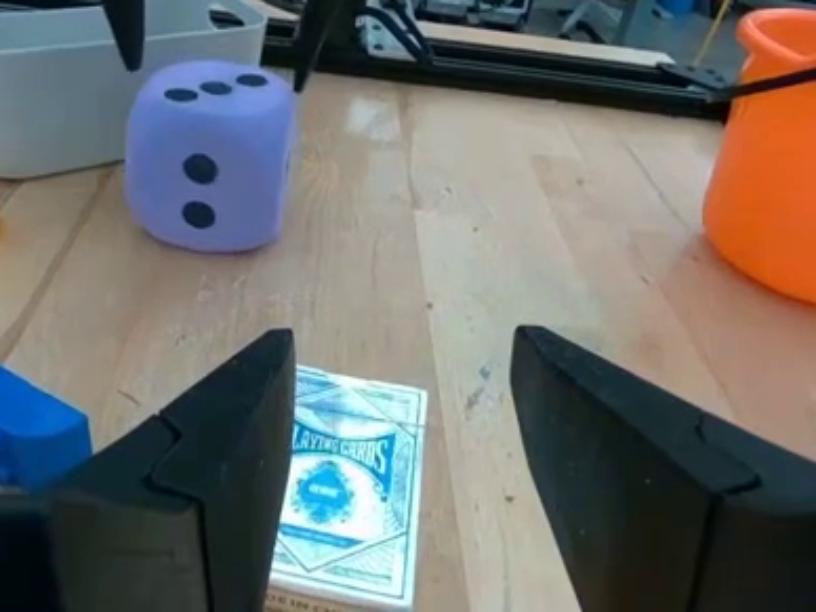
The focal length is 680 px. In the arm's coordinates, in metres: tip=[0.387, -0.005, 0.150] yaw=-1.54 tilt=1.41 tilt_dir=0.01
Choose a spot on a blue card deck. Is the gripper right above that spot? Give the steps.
Blue card deck: at (343, 465)
Where the gripper would land: below the image
Offset right in the image ≈ 0.007 m
Offset up in the image ≈ 0.084 m
Image right, in the arm's axes = (cos(yaw), sin(yaw)) = (cos(-1.54), sin(-1.54)) = (0.031, -1.000)
Image up, in the arm's axes = (-sin(yaw), cos(yaw)) = (1.000, 0.031)
Move = offset right × image right + offset up × image up = 0.007 × (0.031, -1.000) + 0.084 × (1.000, 0.031) = (0.084, -0.004) m
Target = tip + move = (0.387, -0.005) + (0.084, -0.004) = (0.471, -0.009) m
Distance to move = √(0.084² + (-0.004)²) = 0.084 m
Lined up (within 0.02 m)? 0.084 ≥ 0.02, so no
